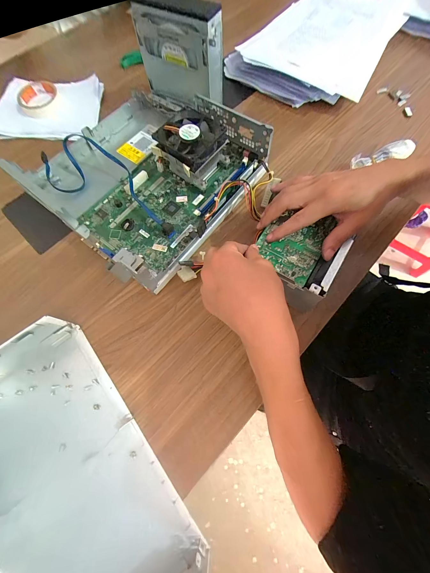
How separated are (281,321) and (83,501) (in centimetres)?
32.2

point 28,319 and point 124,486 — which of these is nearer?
point 124,486

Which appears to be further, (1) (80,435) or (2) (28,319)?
(2) (28,319)

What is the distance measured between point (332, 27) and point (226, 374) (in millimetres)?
1000

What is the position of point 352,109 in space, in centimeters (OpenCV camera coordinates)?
(30.9, -39.9, 51.5)

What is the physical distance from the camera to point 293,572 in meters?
0.766

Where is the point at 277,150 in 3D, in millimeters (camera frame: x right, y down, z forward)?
(126, -277, 466)

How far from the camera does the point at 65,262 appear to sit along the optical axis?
0.383m

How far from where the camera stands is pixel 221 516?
2.675ft

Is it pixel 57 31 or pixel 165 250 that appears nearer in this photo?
pixel 165 250

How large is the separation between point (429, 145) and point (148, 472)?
75.3cm

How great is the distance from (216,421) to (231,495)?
79.8 cm

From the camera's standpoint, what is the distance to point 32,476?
28.7 cm

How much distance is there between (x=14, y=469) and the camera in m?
0.292

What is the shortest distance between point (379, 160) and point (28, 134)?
2.261 feet

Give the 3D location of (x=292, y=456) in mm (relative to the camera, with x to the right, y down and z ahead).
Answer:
(76, 167, 225)

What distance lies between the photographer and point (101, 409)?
0.311m

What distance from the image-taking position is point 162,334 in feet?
1.122

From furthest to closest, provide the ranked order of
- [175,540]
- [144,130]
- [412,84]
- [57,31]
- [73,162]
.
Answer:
[57,31]
[412,84]
[144,130]
[73,162]
[175,540]

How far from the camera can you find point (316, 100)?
51.2 centimetres

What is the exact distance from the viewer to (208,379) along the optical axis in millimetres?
320

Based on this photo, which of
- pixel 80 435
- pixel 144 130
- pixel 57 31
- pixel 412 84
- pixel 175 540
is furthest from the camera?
pixel 57 31

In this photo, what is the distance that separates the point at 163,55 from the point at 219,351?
0.492 metres
